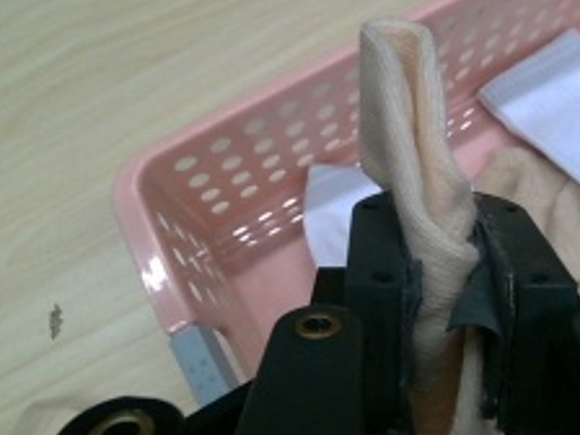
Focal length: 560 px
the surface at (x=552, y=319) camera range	7.3 centimetres.
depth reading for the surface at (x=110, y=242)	29.8 centimetres.
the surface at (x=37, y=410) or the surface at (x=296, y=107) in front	The surface at (x=296, y=107).
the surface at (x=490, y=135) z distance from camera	28.0 centimetres.
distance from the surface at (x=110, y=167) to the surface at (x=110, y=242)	4.1 centimetres.
